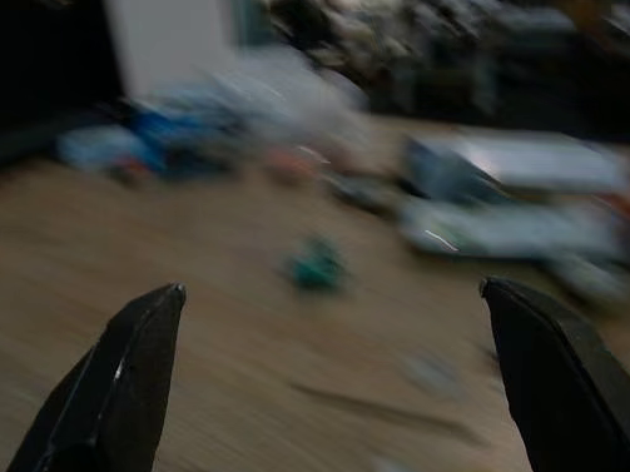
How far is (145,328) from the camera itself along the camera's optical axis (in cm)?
8.6

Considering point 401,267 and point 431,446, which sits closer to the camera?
point 431,446

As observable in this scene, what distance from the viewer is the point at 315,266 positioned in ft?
1.223

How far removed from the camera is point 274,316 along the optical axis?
0.331 metres

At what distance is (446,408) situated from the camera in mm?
261

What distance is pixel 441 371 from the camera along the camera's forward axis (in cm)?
28.6

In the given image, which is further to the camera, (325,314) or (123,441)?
(325,314)

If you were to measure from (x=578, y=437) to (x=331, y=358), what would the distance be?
227 mm

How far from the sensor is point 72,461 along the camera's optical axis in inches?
2.54

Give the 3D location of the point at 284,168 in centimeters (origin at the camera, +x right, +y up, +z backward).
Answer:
(-3.4, 7.6, -56.7)

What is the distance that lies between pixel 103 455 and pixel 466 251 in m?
0.354

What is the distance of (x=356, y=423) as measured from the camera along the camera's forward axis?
25.4 cm

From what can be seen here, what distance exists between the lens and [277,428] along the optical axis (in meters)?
0.251

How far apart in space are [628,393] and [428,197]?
1.324ft

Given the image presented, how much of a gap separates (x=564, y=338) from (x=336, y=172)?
1.593 feet

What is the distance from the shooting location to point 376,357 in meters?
0.298

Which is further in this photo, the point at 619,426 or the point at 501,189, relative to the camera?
the point at 501,189

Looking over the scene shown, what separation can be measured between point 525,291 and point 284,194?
1.351ft

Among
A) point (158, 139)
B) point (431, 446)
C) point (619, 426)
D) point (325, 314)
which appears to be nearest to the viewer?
point (619, 426)

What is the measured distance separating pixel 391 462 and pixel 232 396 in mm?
88

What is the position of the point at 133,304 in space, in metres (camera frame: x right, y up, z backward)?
(-0.034, -0.013, -0.094)

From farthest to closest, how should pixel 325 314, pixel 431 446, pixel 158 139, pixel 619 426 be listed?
pixel 158 139
pixel 325 314
pixel 431 446
pixel 619 426

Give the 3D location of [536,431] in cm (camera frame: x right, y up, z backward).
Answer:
(3.7, -3.3, -8.8)
